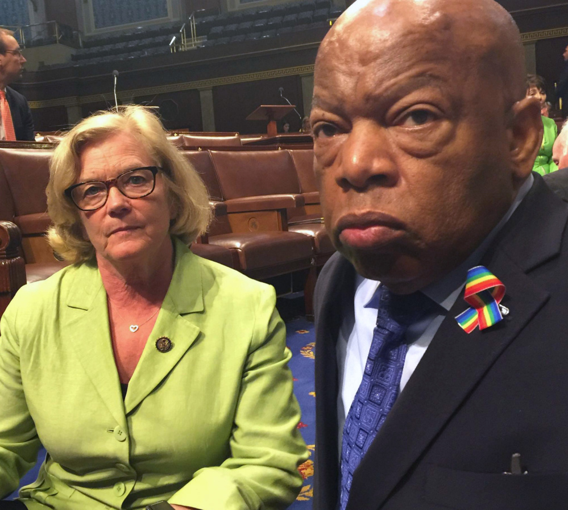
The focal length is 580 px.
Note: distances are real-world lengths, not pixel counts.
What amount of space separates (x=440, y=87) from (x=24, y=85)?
11.0 meters

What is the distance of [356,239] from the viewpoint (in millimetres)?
442

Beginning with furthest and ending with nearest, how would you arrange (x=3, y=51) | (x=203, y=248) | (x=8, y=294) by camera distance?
1. (x=3, y=51)
2. (x=203, y=248)
3. (x=8, y=294)

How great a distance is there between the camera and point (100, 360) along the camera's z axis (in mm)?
1181

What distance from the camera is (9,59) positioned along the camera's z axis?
3.85 m

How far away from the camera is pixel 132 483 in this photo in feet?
3.78

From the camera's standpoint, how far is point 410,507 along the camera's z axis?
456mm

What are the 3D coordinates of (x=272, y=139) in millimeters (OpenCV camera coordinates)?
(-113, -1096, 5531)

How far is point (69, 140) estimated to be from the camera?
125cm

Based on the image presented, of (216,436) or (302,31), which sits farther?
(302,31)

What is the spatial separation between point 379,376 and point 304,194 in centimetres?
347

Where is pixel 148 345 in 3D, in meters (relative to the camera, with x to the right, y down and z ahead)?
(-0.27, 0.18, 1.18)

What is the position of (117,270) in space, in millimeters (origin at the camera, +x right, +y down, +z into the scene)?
(-365, 33, 1279)

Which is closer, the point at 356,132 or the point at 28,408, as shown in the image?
the point at 356,132

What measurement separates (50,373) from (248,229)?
2.30 m

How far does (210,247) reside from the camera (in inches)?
104

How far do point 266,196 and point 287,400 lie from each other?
2286mm

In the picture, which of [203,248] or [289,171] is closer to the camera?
[203,248]

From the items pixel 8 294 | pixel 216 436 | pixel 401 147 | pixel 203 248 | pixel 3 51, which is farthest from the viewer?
pixel 3 51

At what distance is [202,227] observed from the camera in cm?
142

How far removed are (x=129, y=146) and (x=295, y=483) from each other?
0.80 metres

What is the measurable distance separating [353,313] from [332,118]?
0.74 ft

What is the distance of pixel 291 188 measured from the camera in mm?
3936
